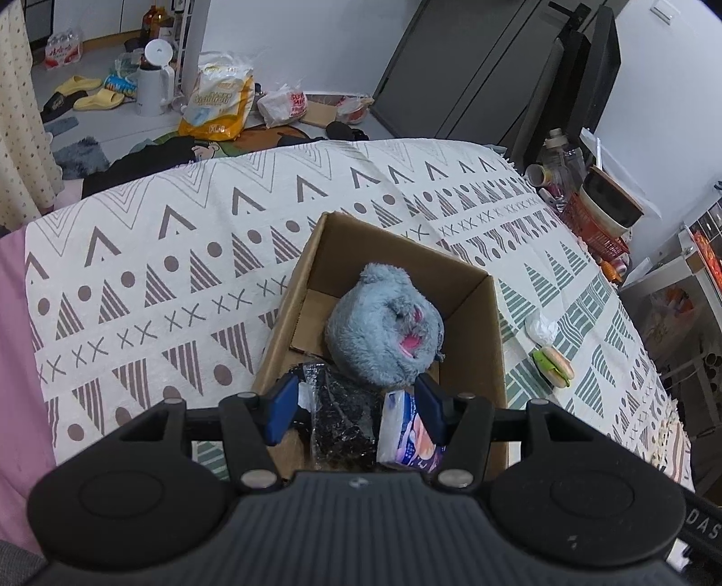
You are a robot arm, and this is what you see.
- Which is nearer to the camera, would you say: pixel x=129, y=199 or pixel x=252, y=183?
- Pixel x=129, y=199
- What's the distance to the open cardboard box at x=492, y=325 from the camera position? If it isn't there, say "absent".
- About 24.8 cm
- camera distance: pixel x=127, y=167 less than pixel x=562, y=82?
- No
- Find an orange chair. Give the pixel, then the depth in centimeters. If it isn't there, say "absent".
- absent
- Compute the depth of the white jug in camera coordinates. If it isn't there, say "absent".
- About 89.5 cm
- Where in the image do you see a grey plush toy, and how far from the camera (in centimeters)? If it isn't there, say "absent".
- x=379, y=334, 23.8 cm
